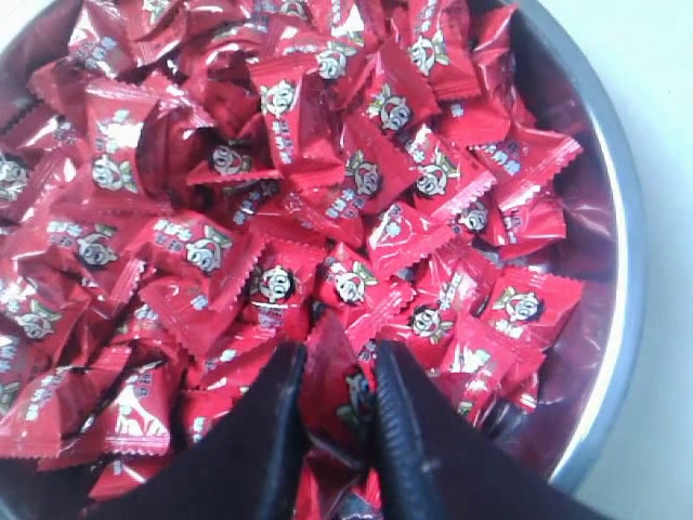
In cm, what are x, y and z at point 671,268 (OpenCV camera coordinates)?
(11.8, 1.1, 19.4)

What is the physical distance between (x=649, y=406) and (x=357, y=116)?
142 mm

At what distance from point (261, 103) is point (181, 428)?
11.2 centimetres

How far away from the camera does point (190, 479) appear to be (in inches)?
2.62

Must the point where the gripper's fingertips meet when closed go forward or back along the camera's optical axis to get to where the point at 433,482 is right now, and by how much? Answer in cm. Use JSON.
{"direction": "back", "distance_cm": 5.4}

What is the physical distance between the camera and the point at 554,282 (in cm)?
18.0

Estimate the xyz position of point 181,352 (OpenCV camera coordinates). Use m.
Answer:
(-0.054, 0.038, 0.178)

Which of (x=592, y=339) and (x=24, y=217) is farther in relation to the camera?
(x=24, y=217)

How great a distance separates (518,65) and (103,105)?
134 millimetres

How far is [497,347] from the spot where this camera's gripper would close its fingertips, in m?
0.072

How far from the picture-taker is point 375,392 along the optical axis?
111 millimetres

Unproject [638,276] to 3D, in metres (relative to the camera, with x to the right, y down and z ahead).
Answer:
(0.086, 0.012, 0.157)

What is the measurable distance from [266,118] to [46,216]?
0.269 feet

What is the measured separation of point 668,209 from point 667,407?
0.071 meters

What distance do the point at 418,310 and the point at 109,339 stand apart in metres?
0.107

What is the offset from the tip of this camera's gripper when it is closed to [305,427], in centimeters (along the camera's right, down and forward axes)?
(-0.6, 0.2, -2.5)

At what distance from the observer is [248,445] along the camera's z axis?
76 millimetres

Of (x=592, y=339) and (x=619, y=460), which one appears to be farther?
(x=619, y=460)

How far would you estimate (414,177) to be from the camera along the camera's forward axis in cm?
18.3

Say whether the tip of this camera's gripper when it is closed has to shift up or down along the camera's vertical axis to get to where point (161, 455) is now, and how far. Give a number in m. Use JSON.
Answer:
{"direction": "down", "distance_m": 0.038}

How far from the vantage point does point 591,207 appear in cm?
17.2

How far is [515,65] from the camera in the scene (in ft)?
0.595

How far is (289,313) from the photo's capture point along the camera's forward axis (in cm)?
18.1

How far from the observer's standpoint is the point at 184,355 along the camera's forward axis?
0.591ft
